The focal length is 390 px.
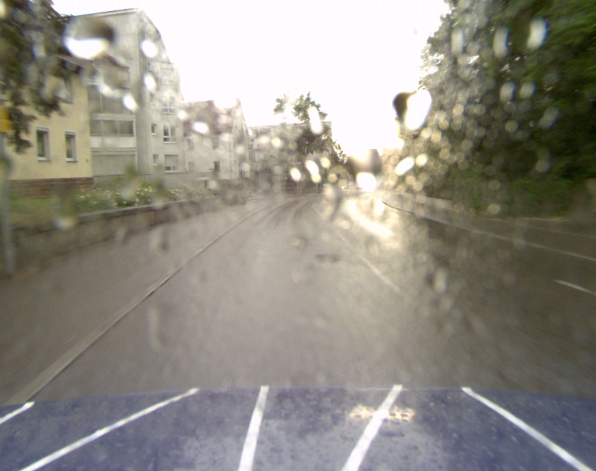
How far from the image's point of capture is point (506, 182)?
622 inches

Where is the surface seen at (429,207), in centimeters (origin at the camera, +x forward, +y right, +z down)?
(2221, 710, -167)

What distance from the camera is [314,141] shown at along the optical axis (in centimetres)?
5523

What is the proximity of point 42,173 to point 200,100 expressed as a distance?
43.5 metres

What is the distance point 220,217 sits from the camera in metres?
19.5

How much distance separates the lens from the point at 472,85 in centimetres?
1592

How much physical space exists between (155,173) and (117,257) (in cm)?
2114

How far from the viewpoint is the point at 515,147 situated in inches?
616

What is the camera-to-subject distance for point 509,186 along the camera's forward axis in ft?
46.6

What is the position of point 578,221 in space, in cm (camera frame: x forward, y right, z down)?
(1323, 874, -54)

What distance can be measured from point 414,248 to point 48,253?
8.11m

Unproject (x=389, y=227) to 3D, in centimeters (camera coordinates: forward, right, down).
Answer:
(1425, 313, -33)

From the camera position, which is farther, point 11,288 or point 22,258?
point 22,258

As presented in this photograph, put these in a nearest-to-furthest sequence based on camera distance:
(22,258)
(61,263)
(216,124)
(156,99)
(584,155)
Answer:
1. (22,258)
2. (61,263)
3. (584,155)
4. (156,99)
5. (216,124)

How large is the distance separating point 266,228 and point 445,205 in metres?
9.88

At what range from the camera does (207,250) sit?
9.98 metres

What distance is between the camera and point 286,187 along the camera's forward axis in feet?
178

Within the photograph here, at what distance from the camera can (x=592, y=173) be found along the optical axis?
1375 centimetres

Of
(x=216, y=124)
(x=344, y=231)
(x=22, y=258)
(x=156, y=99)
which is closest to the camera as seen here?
(x=22, y=258)

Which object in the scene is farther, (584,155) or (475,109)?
(475,109)

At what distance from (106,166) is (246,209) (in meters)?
12.9

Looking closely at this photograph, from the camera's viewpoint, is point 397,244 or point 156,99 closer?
point 397,244

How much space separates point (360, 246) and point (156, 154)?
28.3 metres
